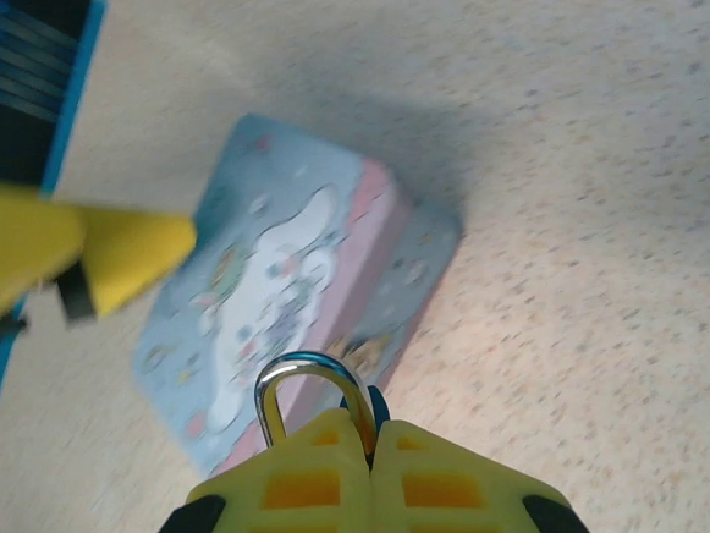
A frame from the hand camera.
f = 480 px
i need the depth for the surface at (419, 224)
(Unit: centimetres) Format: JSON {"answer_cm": 21.9}
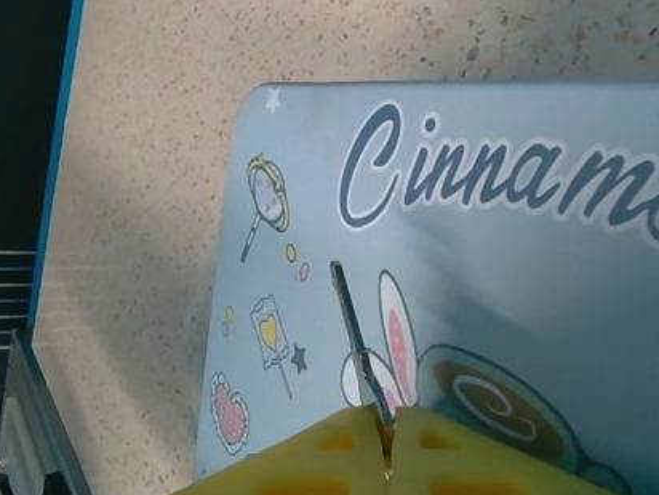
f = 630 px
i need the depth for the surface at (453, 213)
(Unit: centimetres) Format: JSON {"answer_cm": 9.7}
